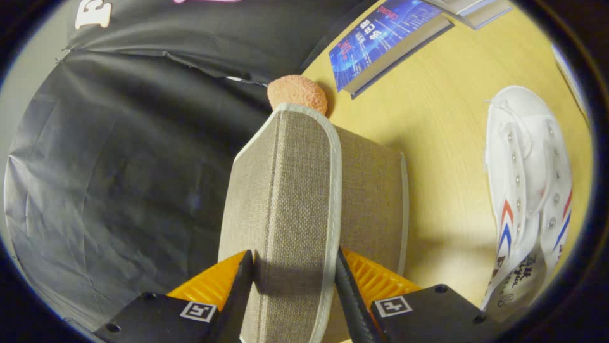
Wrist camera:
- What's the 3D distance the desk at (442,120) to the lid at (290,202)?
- Roughly 21.5 cm
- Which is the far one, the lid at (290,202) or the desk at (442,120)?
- The desk
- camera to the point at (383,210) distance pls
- Roughly 19.5 cm
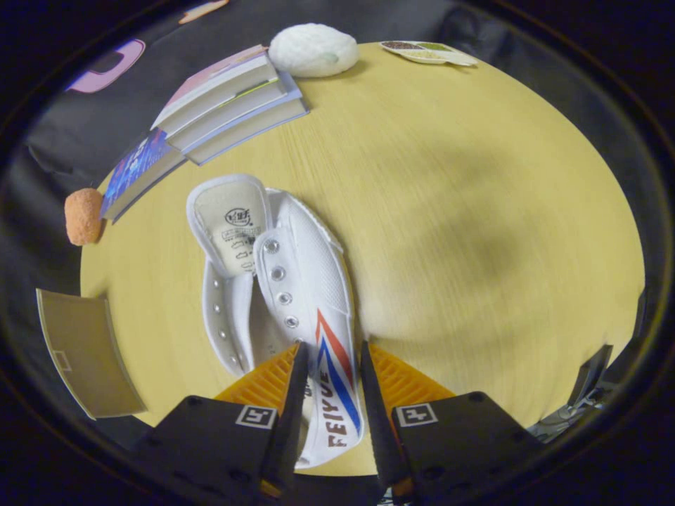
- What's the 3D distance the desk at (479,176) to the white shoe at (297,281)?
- Roughly 18.8 cm
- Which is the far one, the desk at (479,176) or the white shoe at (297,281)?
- The desk
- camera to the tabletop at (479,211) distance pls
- Roughly 16.7 cm
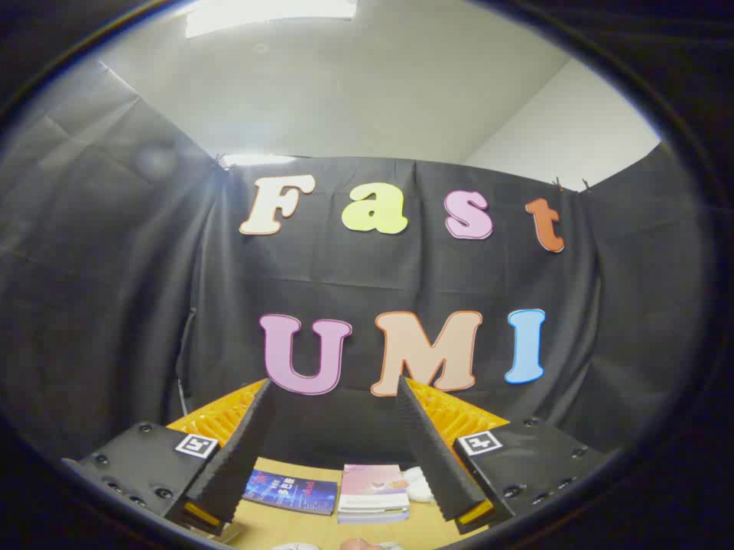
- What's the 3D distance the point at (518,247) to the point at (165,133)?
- Roughly 143.9 cm
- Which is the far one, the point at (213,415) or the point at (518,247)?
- The point at (518,247)
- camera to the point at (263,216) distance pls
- Roughly 90.9 cm
